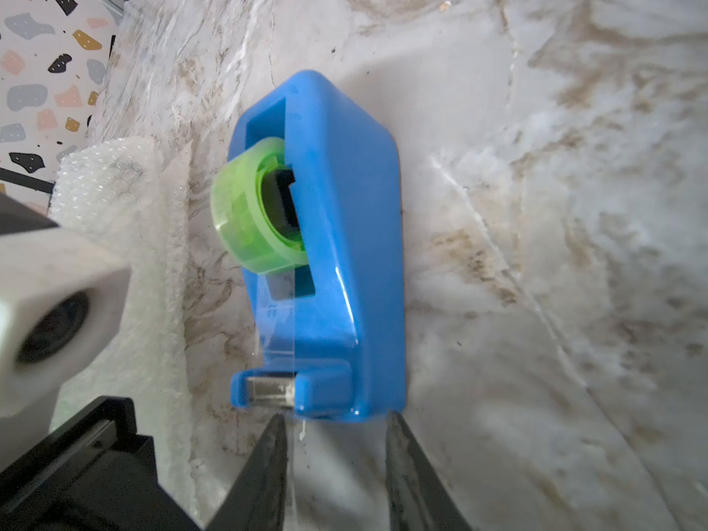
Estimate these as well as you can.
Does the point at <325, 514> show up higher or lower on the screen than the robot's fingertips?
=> Lower.
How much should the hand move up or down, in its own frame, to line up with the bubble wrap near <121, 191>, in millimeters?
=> 26 millimeters up.
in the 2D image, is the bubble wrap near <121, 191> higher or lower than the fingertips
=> Higher.
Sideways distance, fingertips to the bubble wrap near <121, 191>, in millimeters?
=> 157 millimeters to the left.
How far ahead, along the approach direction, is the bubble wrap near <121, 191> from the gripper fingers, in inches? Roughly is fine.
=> Approximately 6 inches.
